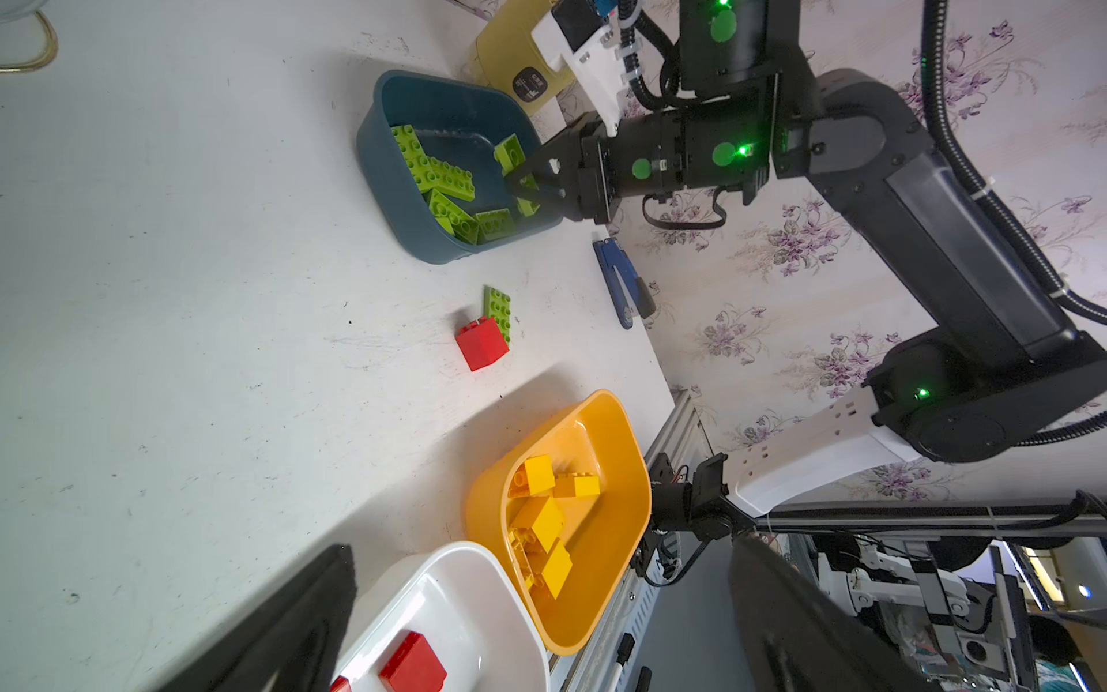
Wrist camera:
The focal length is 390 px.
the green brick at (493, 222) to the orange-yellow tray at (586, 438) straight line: 283 mm
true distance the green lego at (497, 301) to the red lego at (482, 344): 80 mm
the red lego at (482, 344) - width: 43 mm
